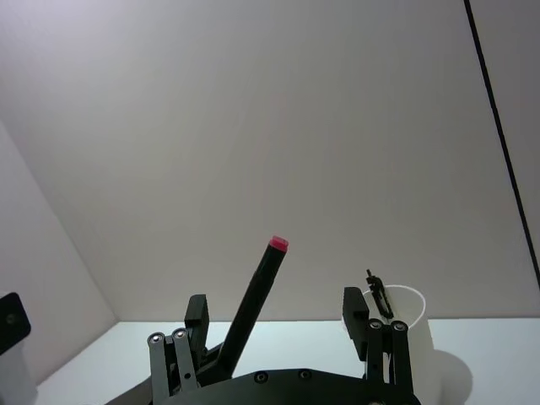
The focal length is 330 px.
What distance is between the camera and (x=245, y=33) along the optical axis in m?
0.417

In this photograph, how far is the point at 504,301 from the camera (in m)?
0.411

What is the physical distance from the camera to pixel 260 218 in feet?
1.770

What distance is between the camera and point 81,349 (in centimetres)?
83.3

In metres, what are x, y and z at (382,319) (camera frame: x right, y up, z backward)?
(0.129, -0.132, -0.374)

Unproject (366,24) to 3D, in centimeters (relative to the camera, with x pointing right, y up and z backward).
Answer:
(10.4, 18.9, -34.9)

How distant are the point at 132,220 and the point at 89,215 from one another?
15.7cm

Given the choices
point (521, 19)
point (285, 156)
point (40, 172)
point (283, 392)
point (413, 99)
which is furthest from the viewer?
point (40, 172)

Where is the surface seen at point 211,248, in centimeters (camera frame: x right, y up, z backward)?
(-10.7, -8.6, -62.9)

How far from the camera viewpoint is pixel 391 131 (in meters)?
0.386

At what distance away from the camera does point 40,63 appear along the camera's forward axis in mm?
635

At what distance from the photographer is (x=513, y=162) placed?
0.342 m

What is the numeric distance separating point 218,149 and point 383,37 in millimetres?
279

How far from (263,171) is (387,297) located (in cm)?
24.2

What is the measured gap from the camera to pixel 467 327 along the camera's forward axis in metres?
0.422

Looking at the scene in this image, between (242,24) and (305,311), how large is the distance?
460mm

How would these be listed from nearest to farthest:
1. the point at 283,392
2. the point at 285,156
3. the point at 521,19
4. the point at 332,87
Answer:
the point at 283,392 < the point at 521,19 < the point at 332,87 < the point at 285,156

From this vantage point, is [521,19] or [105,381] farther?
[105,381]

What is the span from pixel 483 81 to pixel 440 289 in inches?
10.54

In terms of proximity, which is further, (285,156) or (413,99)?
(285,156)

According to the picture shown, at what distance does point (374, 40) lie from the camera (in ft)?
1.156

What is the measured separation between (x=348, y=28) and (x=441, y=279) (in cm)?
33.5

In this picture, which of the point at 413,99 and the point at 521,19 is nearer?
the point at 521,19
